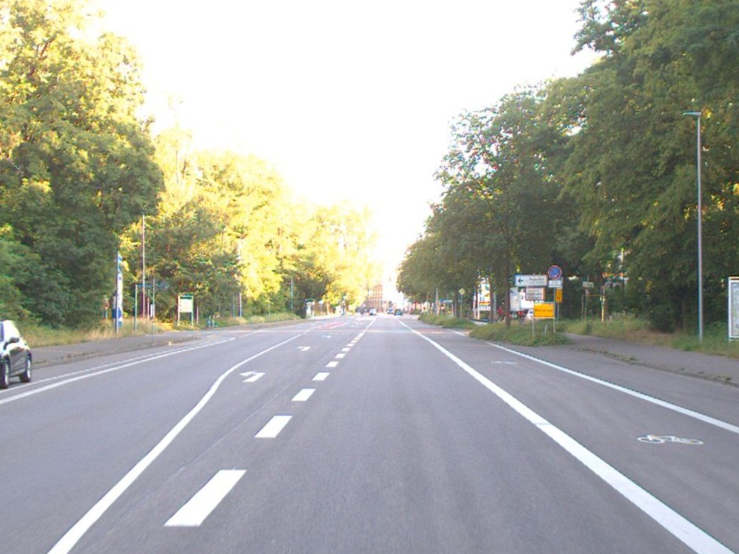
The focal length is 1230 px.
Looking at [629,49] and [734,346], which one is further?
[629,49]

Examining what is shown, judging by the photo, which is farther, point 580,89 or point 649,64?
point 649,64

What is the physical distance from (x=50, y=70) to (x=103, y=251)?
9781 millimetres

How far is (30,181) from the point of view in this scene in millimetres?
60937

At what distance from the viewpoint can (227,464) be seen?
11.7m

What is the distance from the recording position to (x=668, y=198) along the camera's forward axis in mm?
49454

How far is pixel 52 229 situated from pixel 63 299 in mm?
3434

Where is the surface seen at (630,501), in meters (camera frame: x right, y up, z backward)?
(2.10, -1.72, -9.76)

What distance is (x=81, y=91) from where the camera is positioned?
6190 centimetres

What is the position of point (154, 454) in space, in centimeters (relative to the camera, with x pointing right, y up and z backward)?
(-222, -176, -1276)

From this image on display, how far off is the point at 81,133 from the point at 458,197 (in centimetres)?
1891

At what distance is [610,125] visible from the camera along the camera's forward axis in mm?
51990

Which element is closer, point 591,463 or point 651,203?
point 591,463

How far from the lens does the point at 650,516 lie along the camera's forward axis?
9086 millimetres

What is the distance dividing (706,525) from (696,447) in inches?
205

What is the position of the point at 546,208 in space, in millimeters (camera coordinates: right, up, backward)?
(8552, 3157, -59174)

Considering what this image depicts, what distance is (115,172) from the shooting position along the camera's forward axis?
62007 mm

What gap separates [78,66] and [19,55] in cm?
519

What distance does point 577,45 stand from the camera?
59.5 metres

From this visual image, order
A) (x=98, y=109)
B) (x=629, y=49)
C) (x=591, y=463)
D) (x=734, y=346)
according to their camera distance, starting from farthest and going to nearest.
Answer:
(x=98, y=109), (x=629, y=49), (x=734, y=346), (x=591, y=463)

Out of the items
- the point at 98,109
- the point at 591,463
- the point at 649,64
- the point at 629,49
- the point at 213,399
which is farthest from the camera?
the point at 98,109

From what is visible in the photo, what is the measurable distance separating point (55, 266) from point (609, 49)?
1177 inches

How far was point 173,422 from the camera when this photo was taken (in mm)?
16650
